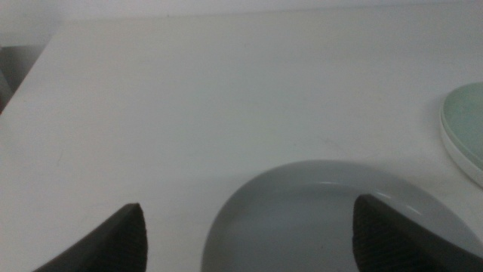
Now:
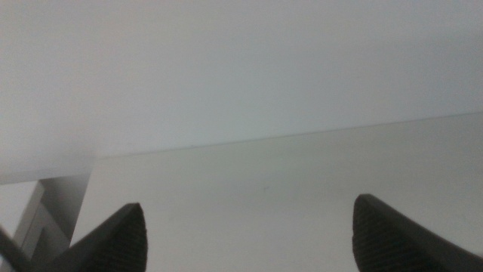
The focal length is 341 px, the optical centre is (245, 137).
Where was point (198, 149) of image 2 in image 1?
[172, 20]
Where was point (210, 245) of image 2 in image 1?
[178, 80]
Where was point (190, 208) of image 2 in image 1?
[159, 56]
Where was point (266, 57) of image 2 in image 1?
out of view
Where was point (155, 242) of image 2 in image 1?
[117, 77]
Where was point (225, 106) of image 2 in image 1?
out of view
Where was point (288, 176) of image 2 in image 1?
[268, 37]
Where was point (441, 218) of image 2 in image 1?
[429, 62]
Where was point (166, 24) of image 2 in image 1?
out of view
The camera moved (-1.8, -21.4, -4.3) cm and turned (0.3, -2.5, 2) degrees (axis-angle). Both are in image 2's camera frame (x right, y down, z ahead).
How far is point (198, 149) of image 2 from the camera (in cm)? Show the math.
Match in image 1: (172, 20)
Lens distortion: small
Without the rotation = (172, 20) rotated by (-0.3, 2.5, -2) degrees = (184, 25)
Disparity in y = 25 - 149 = -124 px
Pixels from centre = 25 - 137 = -112 px
Depth = (focal length * move down - pixels from centre * move ahead) / disparity = (341 * (-21.4) - (-112) * (-4.3)) / (-124) = (-7297.4 - 481.6) / (-124) = -7779 / (-124) = 62.7 cm
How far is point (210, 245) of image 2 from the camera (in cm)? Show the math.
Match in image 1: (178, 80)
Lens distortion: small
Without the rotation = (178, 80) rotated by (-0.3, 2.5, -2) degrees = (191, 84)
Disparity in y = 84 - 245 = -161 px
Pixels from centre = 84 - 137 = -53 px
Depth = (focal length * move down - pixels from centre * move ahead) / disparity = (341 * (-21.4) - (-53) * (-4.3)) / (-161) = (-7297.4 - 227.9) / (-161) = -7525.3 / (-161) = 46.7 cm
